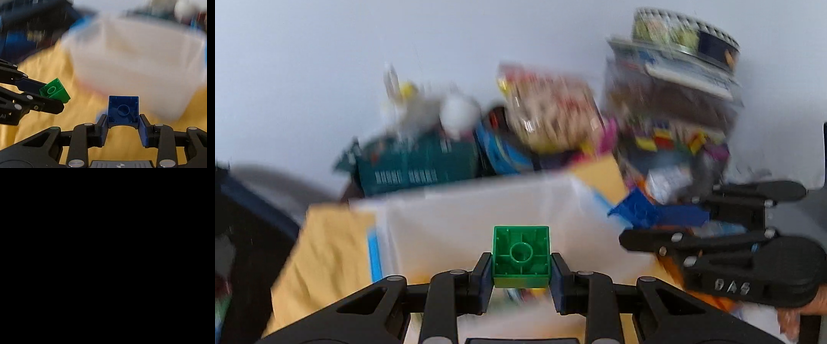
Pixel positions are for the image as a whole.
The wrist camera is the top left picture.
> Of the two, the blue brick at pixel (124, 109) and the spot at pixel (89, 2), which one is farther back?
spot at pixel (89, 2)
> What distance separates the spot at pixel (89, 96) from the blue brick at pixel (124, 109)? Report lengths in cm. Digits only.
23.3
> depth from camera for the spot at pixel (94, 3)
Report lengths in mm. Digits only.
1045
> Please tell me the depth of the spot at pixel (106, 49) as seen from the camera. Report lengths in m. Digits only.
0.434
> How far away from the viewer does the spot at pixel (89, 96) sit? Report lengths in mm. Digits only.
359
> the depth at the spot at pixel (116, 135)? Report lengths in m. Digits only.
0.283
